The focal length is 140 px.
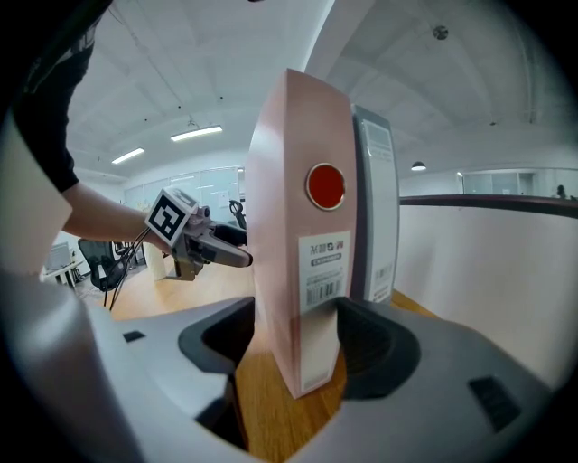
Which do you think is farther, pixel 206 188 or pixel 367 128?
pixel 206 188

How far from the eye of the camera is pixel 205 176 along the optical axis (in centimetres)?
346.5

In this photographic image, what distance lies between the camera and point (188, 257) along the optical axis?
178 mm

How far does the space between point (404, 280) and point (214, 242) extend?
433mm

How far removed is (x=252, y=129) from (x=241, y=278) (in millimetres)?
4475

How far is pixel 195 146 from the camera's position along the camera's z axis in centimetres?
320.6

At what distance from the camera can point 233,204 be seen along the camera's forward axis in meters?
1.532

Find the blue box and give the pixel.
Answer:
(374, 209)

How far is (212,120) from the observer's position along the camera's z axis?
2.744 metres

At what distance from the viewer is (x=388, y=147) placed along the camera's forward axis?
0.109 m

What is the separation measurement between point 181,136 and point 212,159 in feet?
4.361

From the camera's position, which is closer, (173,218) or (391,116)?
(173,218)

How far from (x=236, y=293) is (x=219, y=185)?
4069mm

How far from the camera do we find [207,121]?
2.712 meters

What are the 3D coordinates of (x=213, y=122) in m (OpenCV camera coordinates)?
(-2.193, -2.875, 2.813)

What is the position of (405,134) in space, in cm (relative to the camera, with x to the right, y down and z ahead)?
(380.7, -320.6, 327.4)

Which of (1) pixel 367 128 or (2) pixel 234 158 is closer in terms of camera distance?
(1) pixel 367 128

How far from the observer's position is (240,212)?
4.980 ft
